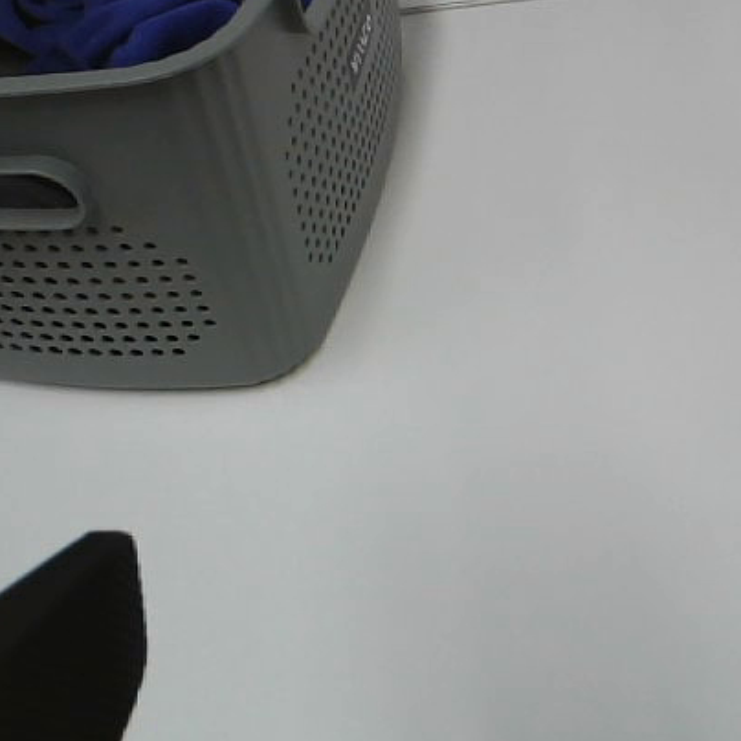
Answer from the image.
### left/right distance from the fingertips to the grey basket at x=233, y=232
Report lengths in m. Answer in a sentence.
The arm's lateral step to align the jaws with the grey basket at x=233, y=232 is 0.086 m left.

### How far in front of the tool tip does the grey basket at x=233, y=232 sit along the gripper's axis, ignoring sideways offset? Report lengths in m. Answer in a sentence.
Along the tool axis, the grey basket at x=233, y=232 sits beyond the tool tip by 0.275 m.

